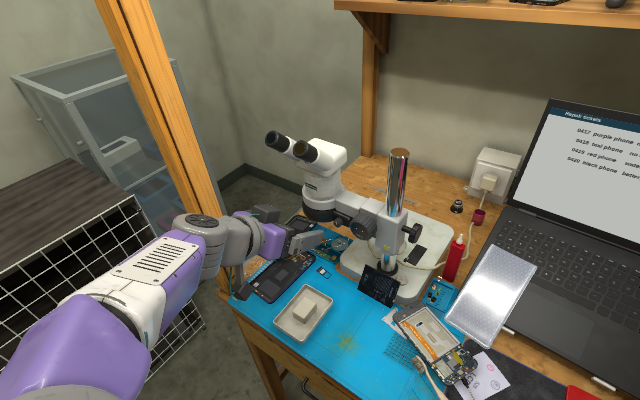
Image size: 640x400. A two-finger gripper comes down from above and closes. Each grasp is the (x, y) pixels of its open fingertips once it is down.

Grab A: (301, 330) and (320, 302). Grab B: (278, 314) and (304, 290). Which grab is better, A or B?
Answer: A

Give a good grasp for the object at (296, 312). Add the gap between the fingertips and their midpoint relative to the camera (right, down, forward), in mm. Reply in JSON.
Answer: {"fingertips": [[291, 325], [317, 299]], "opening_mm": 76, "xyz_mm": [-31, 232, 675]}

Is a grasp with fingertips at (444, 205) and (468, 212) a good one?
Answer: Yes

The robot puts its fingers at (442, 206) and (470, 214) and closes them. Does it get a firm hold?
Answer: Yes

